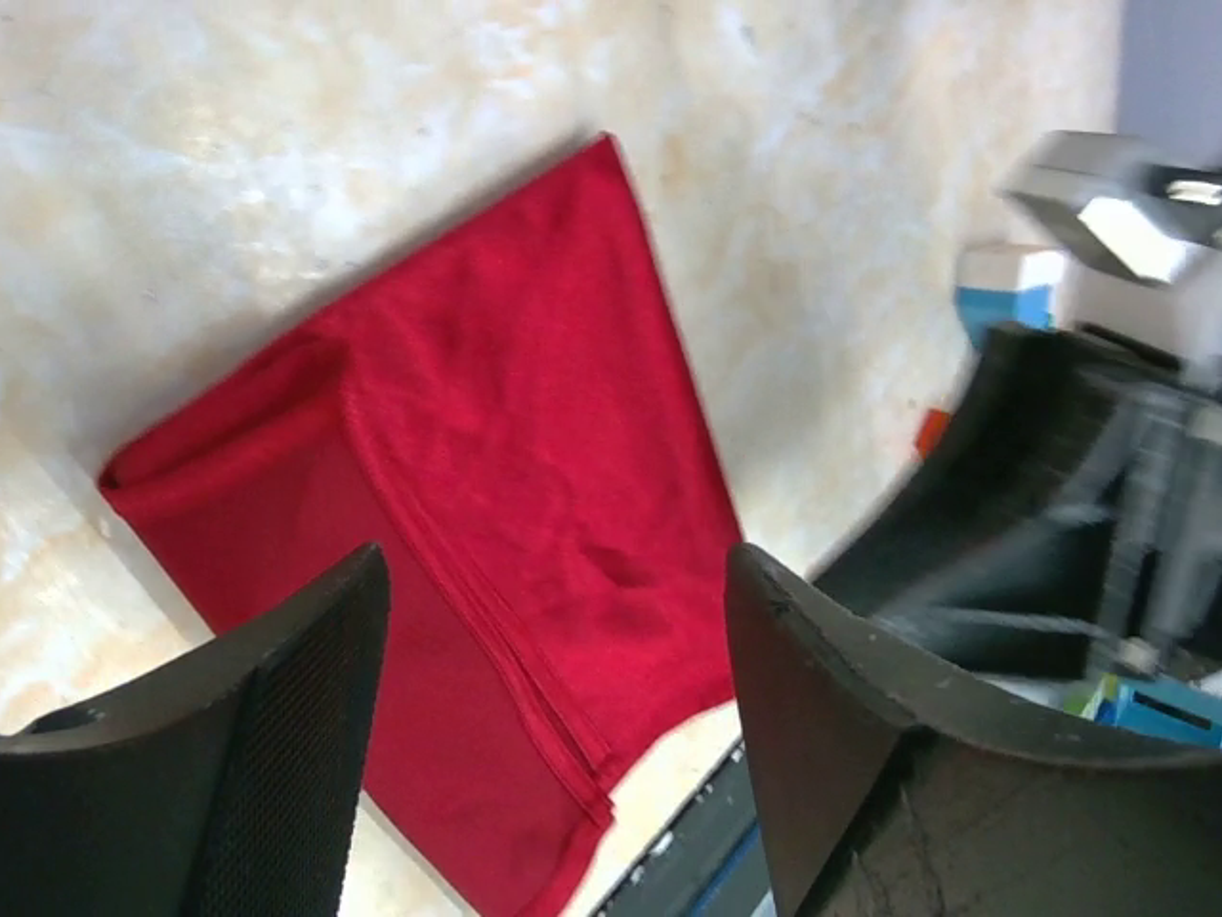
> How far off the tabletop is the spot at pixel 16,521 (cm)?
0.0 cm
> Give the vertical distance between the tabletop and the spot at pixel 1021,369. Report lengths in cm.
10.3 cm
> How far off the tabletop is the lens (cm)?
19.9 cm
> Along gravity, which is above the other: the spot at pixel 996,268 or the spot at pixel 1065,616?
the spot at pixel 1065,616
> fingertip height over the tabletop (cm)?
9.8 cm
